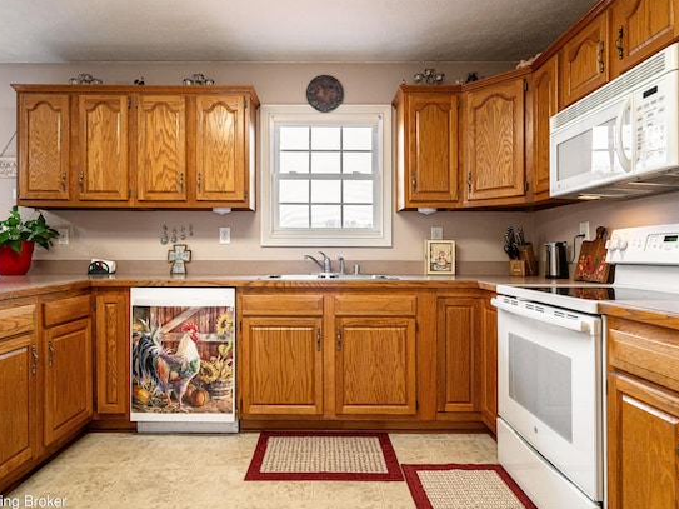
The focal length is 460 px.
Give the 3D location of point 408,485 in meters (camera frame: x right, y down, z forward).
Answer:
(0.31, 1.05, 2.08)

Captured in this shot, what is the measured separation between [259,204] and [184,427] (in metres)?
1.54

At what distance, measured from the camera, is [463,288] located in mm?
2661

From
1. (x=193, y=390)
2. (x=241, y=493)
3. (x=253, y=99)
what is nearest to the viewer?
(x=241, y=493)

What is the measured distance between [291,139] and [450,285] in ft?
5.23

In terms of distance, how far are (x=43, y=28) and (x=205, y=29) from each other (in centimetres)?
100

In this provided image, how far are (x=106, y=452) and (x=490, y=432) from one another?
6.99 feet

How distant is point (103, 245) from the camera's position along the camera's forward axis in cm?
324

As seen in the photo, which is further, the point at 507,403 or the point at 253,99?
the point at 253,99

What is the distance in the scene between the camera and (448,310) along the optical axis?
8.72 feet

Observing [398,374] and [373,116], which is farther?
[373,116]

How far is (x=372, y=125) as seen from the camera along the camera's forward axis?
333cm

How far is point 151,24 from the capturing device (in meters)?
2.74

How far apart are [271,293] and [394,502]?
4.06 feet

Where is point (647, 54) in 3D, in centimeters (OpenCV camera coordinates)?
(114, -74, 173)

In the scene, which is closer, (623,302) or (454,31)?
(623,302)

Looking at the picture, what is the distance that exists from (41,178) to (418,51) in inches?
104

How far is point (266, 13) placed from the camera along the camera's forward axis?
104 inches

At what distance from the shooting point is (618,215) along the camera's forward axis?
242 cm

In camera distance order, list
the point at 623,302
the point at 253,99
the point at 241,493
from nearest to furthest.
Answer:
the point at 623,302, the point at 241,493, the point at 253,99

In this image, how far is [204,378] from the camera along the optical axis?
2580mm

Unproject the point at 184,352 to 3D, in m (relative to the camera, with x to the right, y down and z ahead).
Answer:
(-0.89, 0.56, 2.57)

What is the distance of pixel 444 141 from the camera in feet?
9.75
